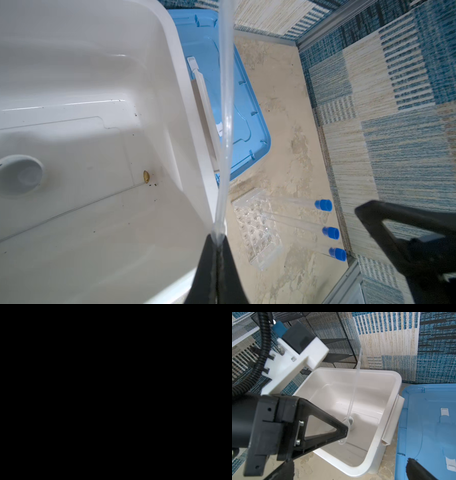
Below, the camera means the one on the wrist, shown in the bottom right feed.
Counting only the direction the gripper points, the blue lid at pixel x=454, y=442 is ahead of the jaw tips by 157 millimeters.
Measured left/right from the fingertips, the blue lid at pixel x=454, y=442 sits 271 millimeters right.
